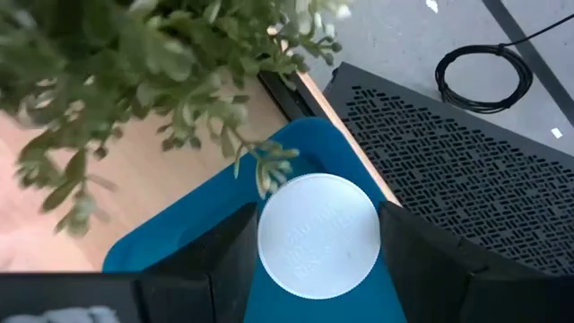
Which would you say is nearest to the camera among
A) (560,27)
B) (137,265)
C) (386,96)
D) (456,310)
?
(456,310)

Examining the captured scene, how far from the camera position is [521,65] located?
0.870 m

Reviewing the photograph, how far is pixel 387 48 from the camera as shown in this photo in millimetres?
1130

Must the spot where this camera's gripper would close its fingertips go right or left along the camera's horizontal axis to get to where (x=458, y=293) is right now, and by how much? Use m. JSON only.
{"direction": "right", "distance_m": 0.025}

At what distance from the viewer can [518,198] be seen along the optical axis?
0.512m

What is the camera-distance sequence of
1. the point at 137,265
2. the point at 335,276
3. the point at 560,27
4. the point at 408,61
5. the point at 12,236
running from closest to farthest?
the point at 335,276 < the point at 137,265 < the point at 12,236 < the point at 408,61 < the point at 560,27

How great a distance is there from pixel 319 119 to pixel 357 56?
108.3 centimetres

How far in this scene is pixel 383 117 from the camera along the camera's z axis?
0.498m

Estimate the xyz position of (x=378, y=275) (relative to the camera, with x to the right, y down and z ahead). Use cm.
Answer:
(6.1, 7.8, 19.8)

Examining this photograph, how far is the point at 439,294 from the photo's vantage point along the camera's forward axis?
0.068 m

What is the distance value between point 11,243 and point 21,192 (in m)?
0.032

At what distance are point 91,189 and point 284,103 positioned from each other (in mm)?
139

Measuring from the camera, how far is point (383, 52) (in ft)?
3.698

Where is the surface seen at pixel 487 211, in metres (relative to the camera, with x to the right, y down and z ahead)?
(0.347, 0.085, 0.504)

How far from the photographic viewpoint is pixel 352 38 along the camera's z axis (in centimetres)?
112.0

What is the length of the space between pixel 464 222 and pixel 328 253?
50.0cm

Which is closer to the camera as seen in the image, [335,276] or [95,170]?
[335,276]

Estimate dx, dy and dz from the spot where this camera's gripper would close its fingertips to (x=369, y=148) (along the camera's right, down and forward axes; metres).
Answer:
(0.126, -0.042, 0.383)

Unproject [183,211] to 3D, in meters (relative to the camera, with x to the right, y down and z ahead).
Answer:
(-0.048, 0.022, 0.133)

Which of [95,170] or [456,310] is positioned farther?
[95,170]

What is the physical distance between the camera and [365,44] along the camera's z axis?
1.123 meters

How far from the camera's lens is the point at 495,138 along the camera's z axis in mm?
519

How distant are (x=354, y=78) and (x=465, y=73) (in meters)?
0.849

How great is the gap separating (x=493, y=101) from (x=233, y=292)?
1.317 metres

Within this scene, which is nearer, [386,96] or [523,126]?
[386,96]

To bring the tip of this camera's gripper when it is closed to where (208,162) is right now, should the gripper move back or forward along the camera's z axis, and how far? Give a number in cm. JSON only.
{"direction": "forward", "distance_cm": 8.8}

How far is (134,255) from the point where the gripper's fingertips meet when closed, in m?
0.089
